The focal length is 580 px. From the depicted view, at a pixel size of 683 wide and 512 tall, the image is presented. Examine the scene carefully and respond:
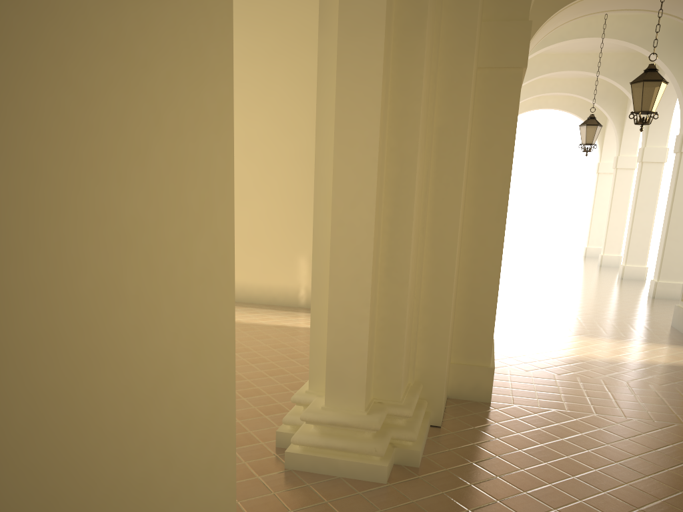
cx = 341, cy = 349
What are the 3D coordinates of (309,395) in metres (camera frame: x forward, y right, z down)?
(5.34, -0.29, 0.42)

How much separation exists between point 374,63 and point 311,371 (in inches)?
102

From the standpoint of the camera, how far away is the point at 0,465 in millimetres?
334

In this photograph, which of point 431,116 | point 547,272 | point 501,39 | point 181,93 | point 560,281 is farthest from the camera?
point 547,272

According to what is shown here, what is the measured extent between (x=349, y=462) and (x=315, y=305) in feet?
4.61

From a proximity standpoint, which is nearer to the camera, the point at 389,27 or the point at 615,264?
the point at 389,27

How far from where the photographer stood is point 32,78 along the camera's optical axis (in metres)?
0.33

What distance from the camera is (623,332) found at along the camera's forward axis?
35.5 feet

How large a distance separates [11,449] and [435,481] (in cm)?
472

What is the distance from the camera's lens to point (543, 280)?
57.5 feet

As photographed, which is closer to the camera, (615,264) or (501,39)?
(501,39)

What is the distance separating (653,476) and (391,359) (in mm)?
2496

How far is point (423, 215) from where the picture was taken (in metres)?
5.31

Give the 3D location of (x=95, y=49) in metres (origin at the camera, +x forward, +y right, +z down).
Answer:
(0.38, -0.16, -0.19)

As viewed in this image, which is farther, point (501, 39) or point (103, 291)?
point (501, 39)

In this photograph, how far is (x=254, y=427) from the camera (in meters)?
5.80

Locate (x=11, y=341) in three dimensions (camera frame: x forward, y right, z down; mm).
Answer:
(333, -189, -4)

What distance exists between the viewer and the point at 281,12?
10.6m

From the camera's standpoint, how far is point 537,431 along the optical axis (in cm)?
597

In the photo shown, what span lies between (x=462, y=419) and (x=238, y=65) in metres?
8.39

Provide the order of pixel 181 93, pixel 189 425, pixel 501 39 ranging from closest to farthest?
pixel 181 93, pixel 189 425, pixel 501 39

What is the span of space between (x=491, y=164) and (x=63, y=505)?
21.0ft

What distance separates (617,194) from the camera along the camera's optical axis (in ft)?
70.6
